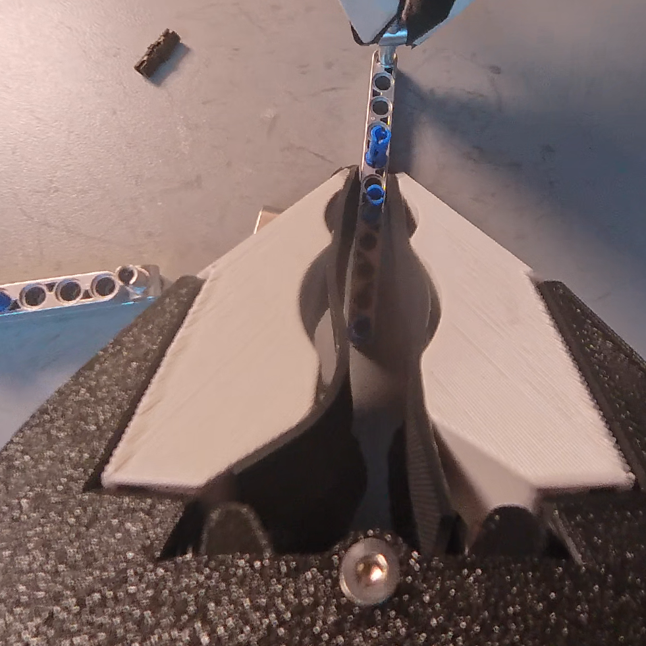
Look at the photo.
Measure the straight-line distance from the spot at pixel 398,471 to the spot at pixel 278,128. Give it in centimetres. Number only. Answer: 10.1
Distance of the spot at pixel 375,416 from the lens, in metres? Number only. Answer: 0.144
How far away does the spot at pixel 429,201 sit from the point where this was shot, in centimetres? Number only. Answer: 11.6
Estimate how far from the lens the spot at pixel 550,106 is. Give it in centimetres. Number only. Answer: 14.9
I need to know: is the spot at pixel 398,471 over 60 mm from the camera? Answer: Yes
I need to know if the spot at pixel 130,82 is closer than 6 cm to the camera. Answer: No
